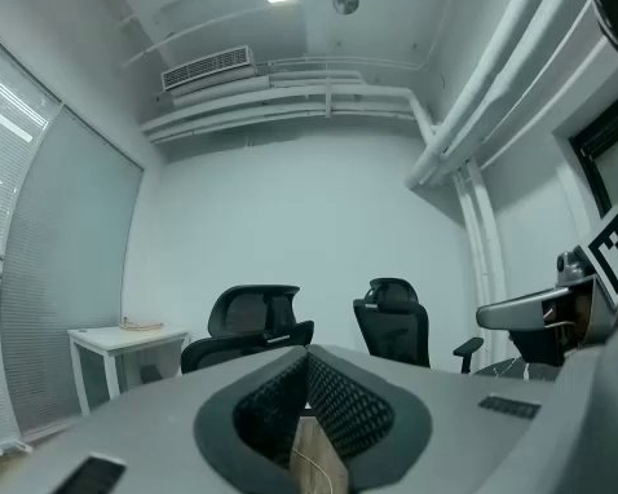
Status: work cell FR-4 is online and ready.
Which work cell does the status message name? The status message names work cell FR-4.
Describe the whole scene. This is a fisheye view of a plain white room, with a grey surface and a dark, textured gripper-like shape in the foreground. Black office chairs stand near the back wall, and a small white table is on the left beside a window covered with blinds. White pipes and a vent run along the top of the room, and a grey device with a black and white marker near it is on the right.
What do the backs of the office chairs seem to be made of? Black mesh
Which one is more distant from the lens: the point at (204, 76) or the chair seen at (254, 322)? The point at (204, 76) is the more distant one.
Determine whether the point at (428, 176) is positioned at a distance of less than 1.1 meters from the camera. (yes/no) No.
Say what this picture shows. It shows a wide-angle view of a white room with office chairs, a small white table and pipes running along the ceiling and wall.
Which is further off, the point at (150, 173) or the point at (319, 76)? The point at (150, 173) is the more distant one.
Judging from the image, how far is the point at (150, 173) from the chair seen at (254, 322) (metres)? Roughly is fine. Estimated: 2.3 meters.
